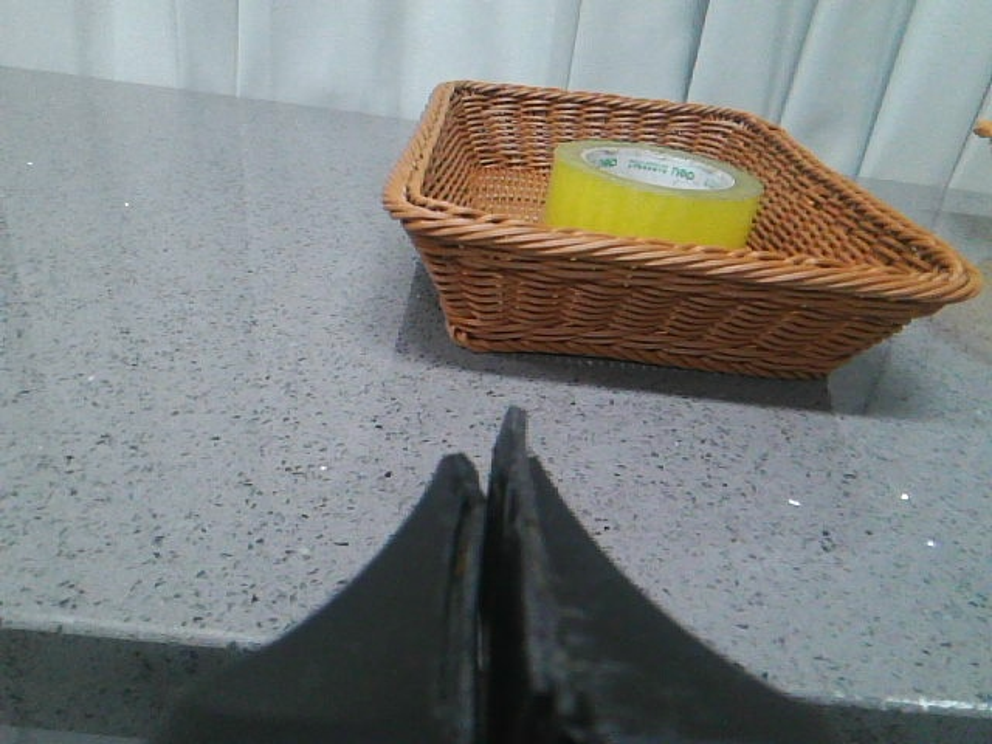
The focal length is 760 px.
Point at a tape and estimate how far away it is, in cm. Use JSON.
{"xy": [611, 186], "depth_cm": 36.5}
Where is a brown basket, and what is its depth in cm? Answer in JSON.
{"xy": [834, 270], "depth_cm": 28.4}
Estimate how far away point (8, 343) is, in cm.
29.5
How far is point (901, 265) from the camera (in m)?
0.343
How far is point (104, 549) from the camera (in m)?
0.207
